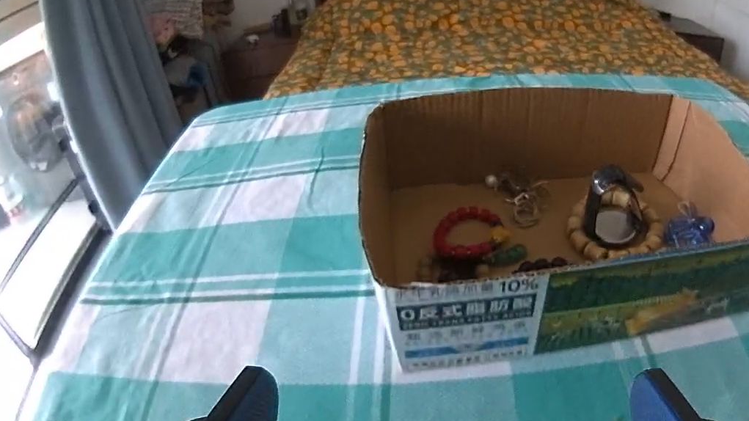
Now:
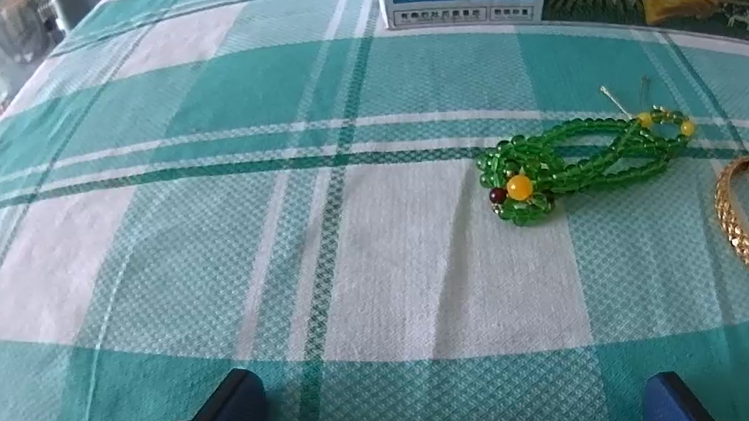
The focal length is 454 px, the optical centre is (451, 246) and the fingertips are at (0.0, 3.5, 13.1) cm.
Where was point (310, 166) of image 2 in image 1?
out of view
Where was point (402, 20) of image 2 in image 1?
[413, 367]
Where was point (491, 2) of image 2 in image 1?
[489, 351]
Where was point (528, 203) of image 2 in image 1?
out of view
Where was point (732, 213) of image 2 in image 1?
out of view
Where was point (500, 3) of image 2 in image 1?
[498, 350]
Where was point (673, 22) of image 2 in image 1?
[653, 328]
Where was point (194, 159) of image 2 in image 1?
out of view
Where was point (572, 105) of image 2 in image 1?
out of view
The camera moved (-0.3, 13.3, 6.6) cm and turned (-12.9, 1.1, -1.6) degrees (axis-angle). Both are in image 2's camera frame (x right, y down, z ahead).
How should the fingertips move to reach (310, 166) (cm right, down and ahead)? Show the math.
Same point in image 1: out of view, so can't triangulate
Depth ≈ 16.2 cm
Right of the camera ≈ -5.2 cm
Down from the camera ≈ -3.0 cm
From the fingertips = (right, down, depth) - fingertips = (-5.2, -3.0, 16.2) - (0.0, 3.5, 13.1) = (-5.2, -6.5, 3.1) cm
Between the fingers? no
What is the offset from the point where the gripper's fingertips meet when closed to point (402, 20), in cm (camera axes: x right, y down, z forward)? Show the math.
Same point in image 1: (413, 367)
Lens distortion: too large to triangulate
Depth ≈ 22.0 cm
Right of the camera ≈ -2.6 cm
Down from the camera ≈ -12.1 cm
From the fingertips = (right, down, depth) - fingertips = (-2.6, -12.1, 22.0) - (0.0, 3.5, 13.1) = (-2.6, -15.6, 8.9) cm
Between the fingers? no
